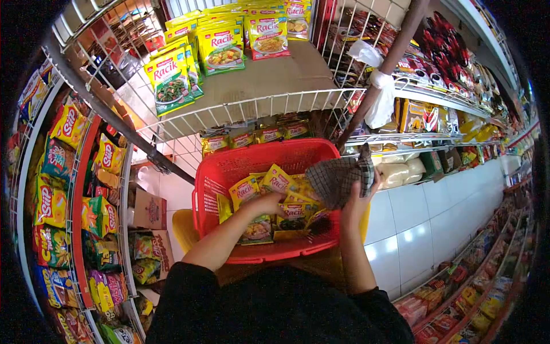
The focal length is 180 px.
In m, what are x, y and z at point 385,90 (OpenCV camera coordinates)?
(0.195, -0.157, 0.242)

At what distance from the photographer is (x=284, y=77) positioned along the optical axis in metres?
0.363

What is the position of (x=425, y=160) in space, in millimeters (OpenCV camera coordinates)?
(931, -109, 808)

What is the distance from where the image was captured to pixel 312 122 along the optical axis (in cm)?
61.8

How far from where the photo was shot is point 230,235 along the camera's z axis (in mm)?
384

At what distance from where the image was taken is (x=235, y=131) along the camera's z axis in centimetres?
65.9

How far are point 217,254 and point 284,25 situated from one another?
0.612 metres

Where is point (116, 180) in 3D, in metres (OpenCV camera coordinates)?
(-0.778, 0.009, 0.594)

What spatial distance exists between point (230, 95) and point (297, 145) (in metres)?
0.241

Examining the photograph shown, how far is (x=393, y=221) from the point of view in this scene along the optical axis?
101.5 centimetres

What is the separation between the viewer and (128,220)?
2.068 feet

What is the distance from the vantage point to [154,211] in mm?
898

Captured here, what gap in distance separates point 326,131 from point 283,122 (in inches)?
6.77

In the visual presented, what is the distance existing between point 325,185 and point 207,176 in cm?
33.0

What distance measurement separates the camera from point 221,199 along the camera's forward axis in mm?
543

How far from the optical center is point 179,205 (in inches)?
43.16
